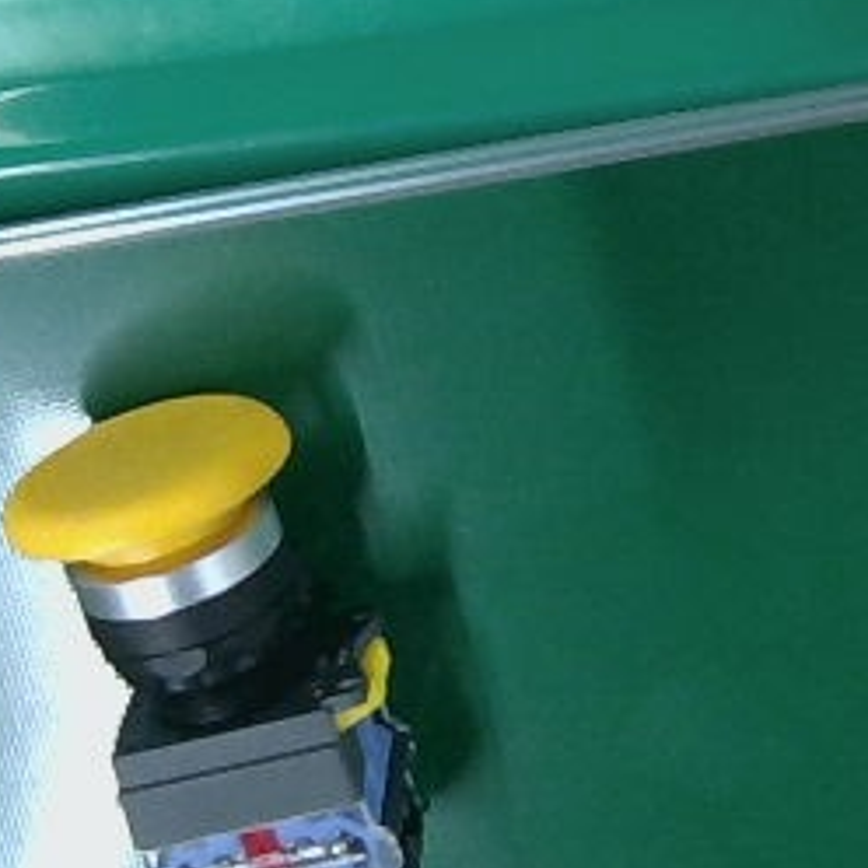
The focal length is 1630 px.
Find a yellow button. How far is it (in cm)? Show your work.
Pixel: (152, 484)
Opposite edges: (17, 548), (285, 428)
Apparent span = sqrt((285 - 17)^2 + (548 - 428)^2) = 294 px
Physical span: about 3.7 cm
Depth = focal length * physical span / apparent span = 1630 * 3.7 / 294 = 20.5 cm
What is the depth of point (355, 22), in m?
0.276
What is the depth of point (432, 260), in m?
0.221
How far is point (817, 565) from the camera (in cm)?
23.3
